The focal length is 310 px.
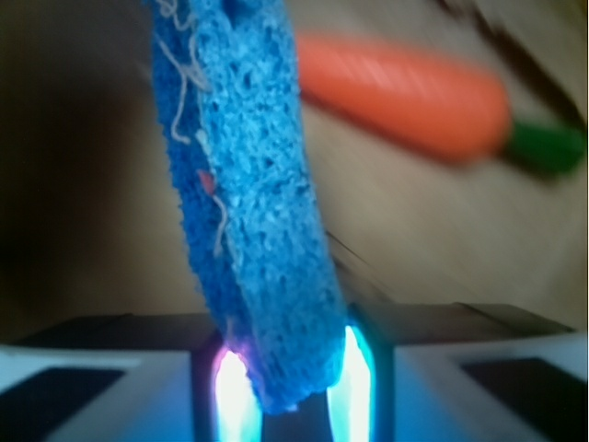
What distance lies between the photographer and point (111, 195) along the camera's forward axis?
0.122 m

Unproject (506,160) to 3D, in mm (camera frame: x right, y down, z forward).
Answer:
(91, -26, 116)

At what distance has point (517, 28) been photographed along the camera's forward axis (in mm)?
114

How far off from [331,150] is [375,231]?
0.037m

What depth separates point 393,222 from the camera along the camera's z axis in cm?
12.1

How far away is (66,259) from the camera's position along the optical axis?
123 millimetres

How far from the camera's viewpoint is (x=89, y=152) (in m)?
0.119

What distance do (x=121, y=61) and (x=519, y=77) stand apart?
0.523ft

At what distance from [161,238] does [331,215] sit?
0.069m

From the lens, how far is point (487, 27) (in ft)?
0.379

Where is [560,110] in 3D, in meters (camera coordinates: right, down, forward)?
(0.114, -0.047, 0.111)

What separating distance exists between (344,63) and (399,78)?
0.79 inches

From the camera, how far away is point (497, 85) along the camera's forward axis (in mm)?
100

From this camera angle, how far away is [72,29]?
108mm

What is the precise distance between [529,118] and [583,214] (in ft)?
0.151

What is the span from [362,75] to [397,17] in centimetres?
4.2

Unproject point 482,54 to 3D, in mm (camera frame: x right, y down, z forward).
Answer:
(84, -71, 117)

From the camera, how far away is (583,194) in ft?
0.371
